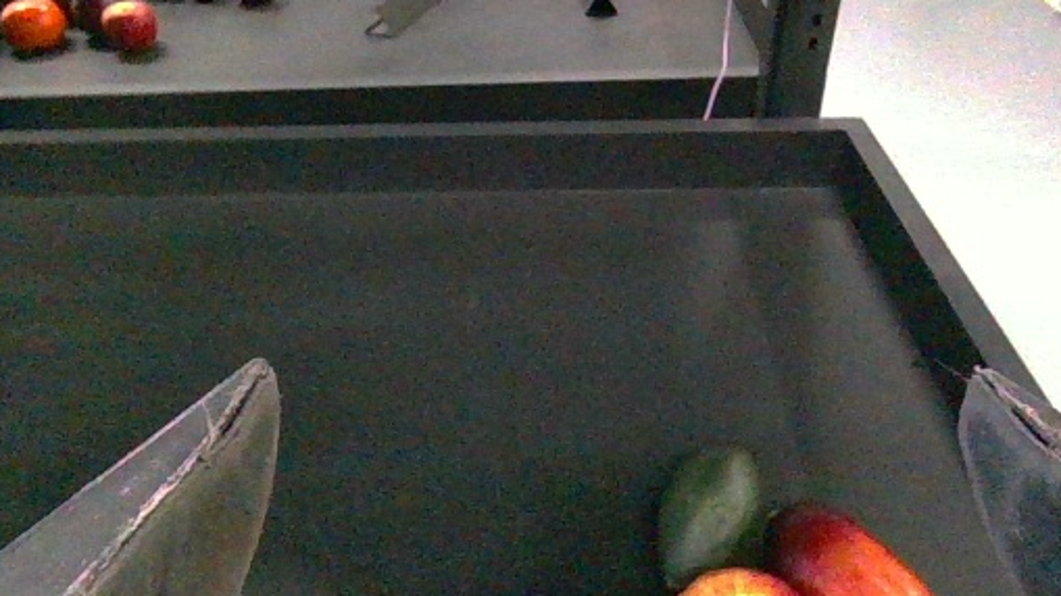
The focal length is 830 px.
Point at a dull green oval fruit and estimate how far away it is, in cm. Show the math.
Position in the image: (709, 501)
Endpoints: (659, 518), (755, 518)
Span in the image = 755 - 659 = 96 px
Actual span ≈ 5.8 cm
Depth = focal length * actual span / span in the image = 830 * 5.8 / 96 = 50.1 cm
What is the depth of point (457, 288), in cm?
74.7
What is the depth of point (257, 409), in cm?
9.2
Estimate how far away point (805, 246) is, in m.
0.791
